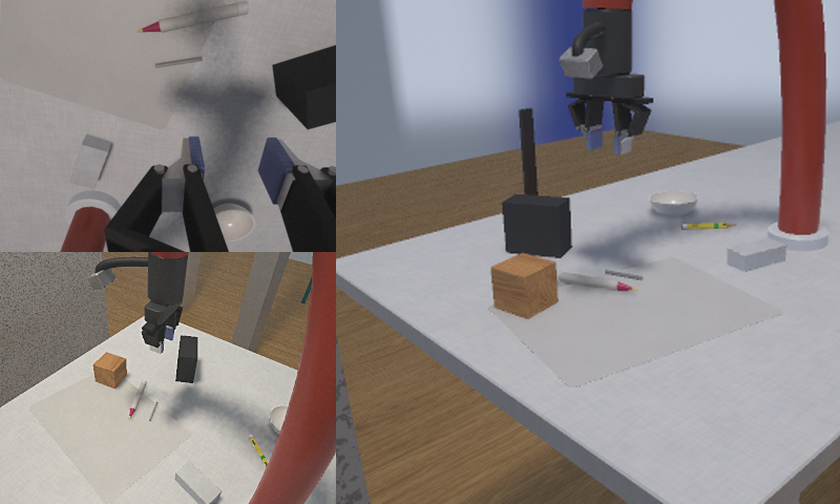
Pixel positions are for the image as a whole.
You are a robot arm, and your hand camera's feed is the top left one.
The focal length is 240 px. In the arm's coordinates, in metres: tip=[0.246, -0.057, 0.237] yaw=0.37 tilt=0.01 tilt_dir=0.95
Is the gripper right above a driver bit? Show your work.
Driver bit: pixel (178, 62)
Where the gripper would land: (195, 61)
Offset right in the image ≈ -0.021 m
Offset up in the image ≈ 0.001 m
Image right, in the arm's axes = (cos(yaw), sin(yaw)) = (cos(0.37), sin(0.37)) = (0.932, 0.362)
Image up, in the arm's axes = (-sin(yaw), cos(yaw)) = (-0.362, 0.932)
Move = offset right · image right + offset up · image up = -0.021 · (0.932, 0.362) + 0.001 · (-0.362, 0.932) = (-0.020, -0.007) m
New position = tip + move = (0.246, -0.057) + (-0.020, -0.007) = (0.226, -0.064) m
Distance to move = √((-0.020)² + (-0.007)²) = 0.021 m
Lined up (within 0.02 m)? 0.021 ≥ 0.02, so no
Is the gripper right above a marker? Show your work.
Marker: pixel (198, 17)
Where the gripper would land: (195, 61)
Offset right in the image ≈ -0.002 m
Offset up in the image ≈ 0.052 m
Image right, in the arm's axes = (cos(yaw), sin(yaw)) = (cos(0.37), sin(0.37)) = (0.932, 0.362)
Image up, in the arm's axes = (-sin(yaw), cos(yaw)) = (-0.362, 0.932)
Move = offset right · image right + offset up · image up = -0.002 · (0.932, 0.362) + 0.052 · (-0.362, 0.932) = (-0.021, 0.048) m
New position = tip + move = (0.246, -0.057) + (-0.021, 0.048) = (0.225, -0.009) m
Distance to move = √((-0.021)² + 0.048²) = 0.052 m
Lined up (within 0.02 m)? 0.052 ≥ 0.02, so no
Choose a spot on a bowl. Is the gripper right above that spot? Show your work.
Bowl: pixel (234, 221)
Where the gripper would land: (195, 61)
Offset right in the image ≈ 0.095 m
Offset up in the image ≈ -0.304 m
Image right, in the arm's axes = (cos(yaw), sin(yaw)) = (cos(0.37), sin(0.37)) = (0.932, 0.362)
Image up, in the arm's axes = (-sin(yaw), cos(yaw)) = (-0.362, 0.932)
Move = offset right · image right + offset up · image up = 0.095 · (0.932, 0.362) + (-0.304) · (-0.362, 0.932) = (0.199, -0.249) m
New position = tip + move = (0.246, -0.057) + (0.199, -0.249) = (0.445, -0.306) m
Distance to move = √(0.199² + (-0.249)²) = 0.319 m
Lined up (within 0.02 m)? 0.319 ≥ 0.02, so no
